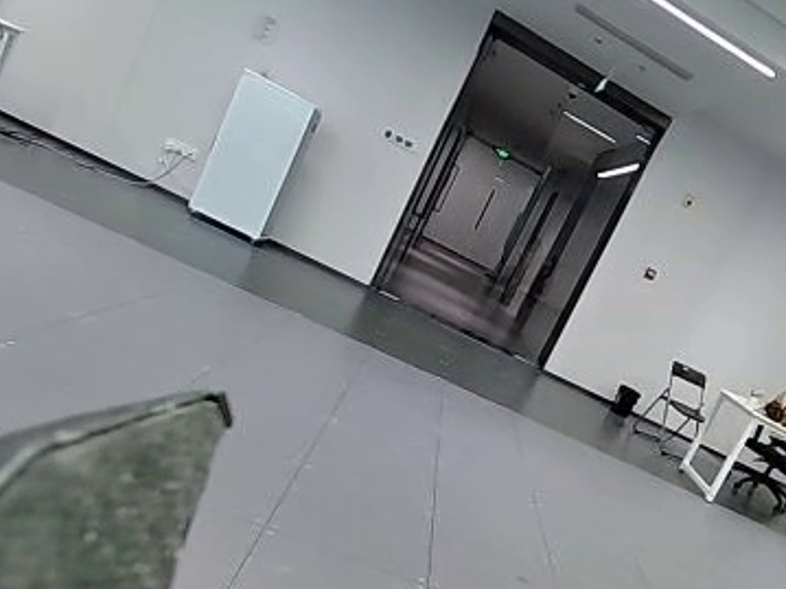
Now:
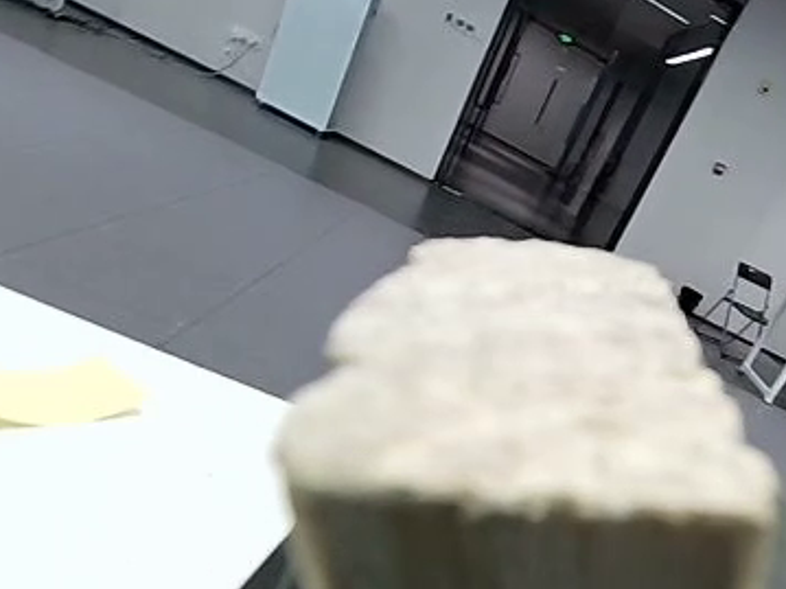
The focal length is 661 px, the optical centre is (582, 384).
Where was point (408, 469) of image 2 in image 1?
out of view
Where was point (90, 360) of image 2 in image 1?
out of view
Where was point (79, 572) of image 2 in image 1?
out of view
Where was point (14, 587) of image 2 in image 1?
out of view
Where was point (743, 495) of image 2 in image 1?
moved
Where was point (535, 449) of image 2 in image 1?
out of view
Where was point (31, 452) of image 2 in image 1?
out of view
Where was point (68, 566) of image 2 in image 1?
out of view
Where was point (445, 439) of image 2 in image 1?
out of view
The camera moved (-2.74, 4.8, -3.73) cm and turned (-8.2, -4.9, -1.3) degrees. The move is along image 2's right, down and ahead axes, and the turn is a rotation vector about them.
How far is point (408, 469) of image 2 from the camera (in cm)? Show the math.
Match in image 1: out of view, so can't triangulate
Depth ≈ 4.5 cm
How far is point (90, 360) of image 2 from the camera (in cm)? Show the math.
Match in image 1: out of view, so can't triangulate
Depth ≈ 41.8 cm
